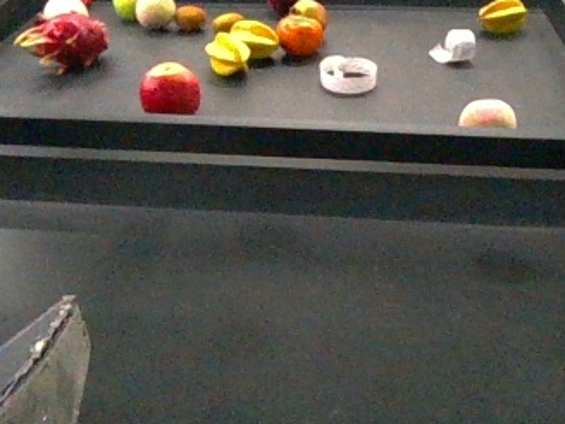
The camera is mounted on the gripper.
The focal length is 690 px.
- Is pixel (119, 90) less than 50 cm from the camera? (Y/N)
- N
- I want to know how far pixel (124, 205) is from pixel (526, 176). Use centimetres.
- 48.6 cm
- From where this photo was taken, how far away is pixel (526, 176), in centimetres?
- 78.8 cm
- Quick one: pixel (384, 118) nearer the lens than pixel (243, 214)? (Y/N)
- N
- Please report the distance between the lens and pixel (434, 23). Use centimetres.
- 136.5 cm
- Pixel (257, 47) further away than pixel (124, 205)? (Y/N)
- Y
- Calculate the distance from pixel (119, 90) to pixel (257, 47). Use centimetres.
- 26.1 cm
